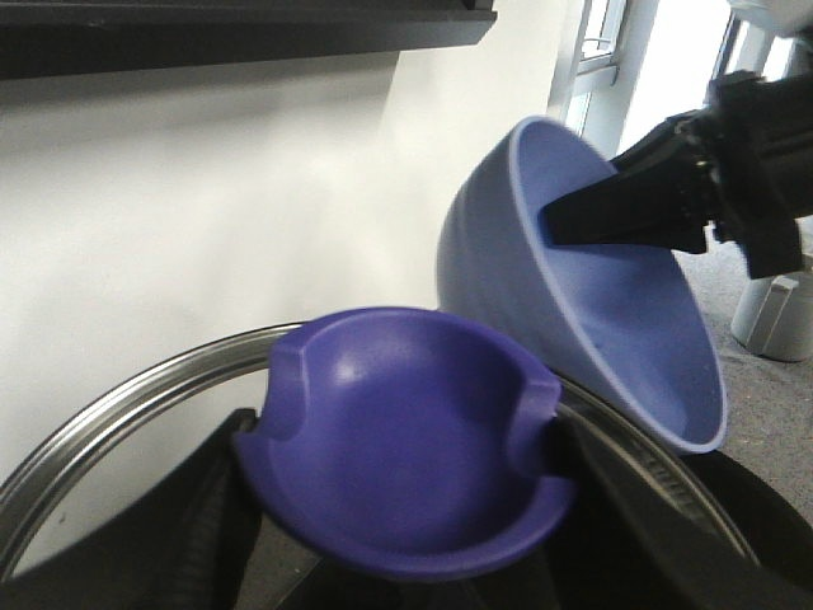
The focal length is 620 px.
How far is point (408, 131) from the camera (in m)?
0.527
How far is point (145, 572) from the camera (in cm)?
6.6
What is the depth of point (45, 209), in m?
0.279
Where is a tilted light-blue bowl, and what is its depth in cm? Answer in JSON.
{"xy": [598, 305], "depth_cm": 31.1}
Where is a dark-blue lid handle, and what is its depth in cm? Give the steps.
Location: (405, 458)
Edges: (268, 382), (567, 509)
Apparent size = √((567 − 268)² + (509 − 382)²) = 325 px
Real size ≈ 5.6 cm
Depth = focal length × real size / apparent size = 620 × 5.6 / 325 = 10.7 cm
